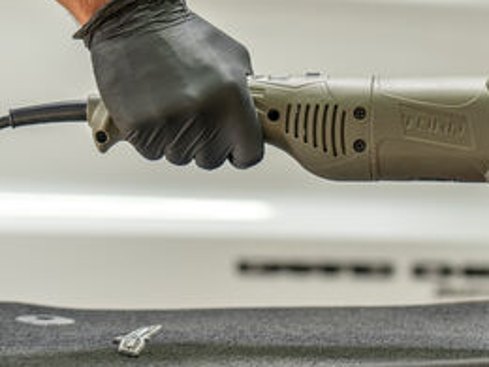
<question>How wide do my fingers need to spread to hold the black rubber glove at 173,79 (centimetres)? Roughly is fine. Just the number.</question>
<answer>10</answer>
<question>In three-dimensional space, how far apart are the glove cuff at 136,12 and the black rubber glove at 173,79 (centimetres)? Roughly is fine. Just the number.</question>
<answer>6</answer>
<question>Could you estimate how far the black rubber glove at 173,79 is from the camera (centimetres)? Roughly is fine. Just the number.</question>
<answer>114</answer>
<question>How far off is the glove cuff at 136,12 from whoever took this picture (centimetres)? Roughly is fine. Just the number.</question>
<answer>116</answer>
